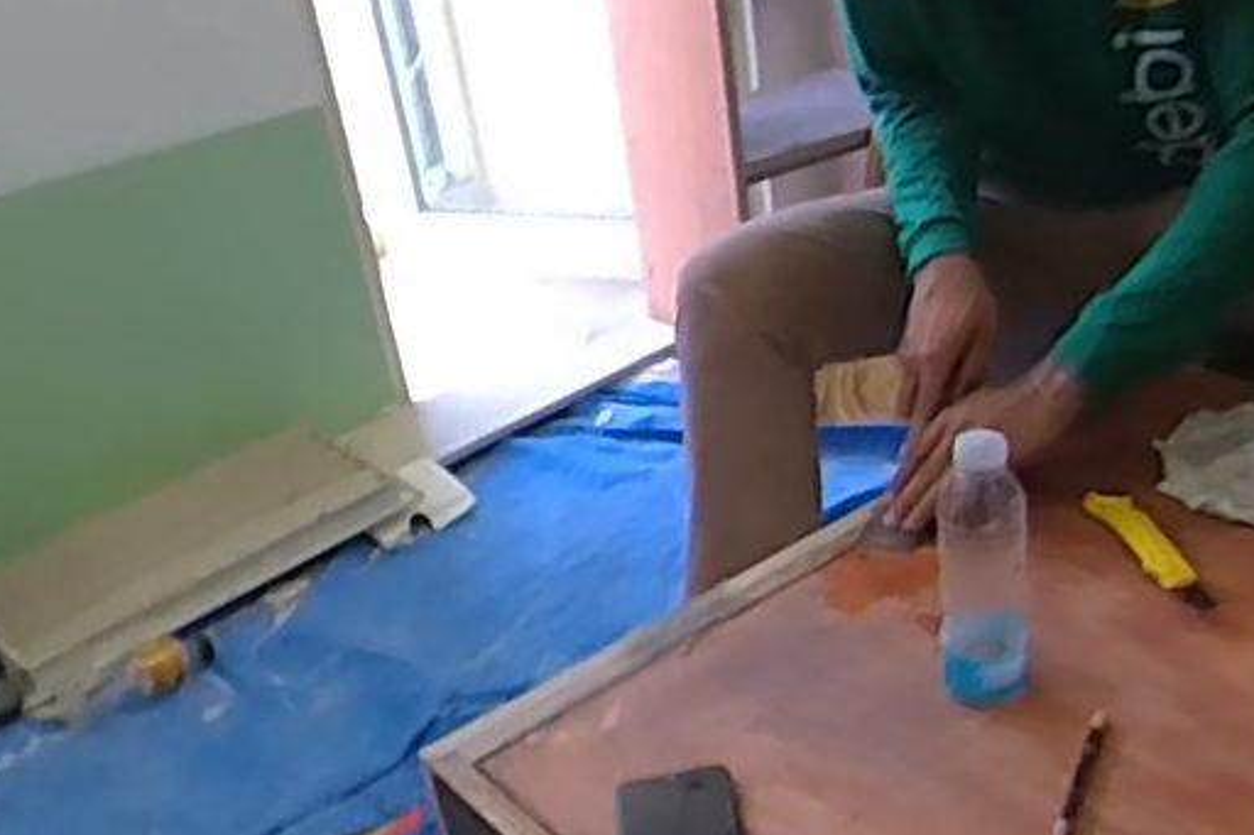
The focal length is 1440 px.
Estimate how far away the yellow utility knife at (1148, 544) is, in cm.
110.9
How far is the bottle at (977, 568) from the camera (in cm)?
93.7
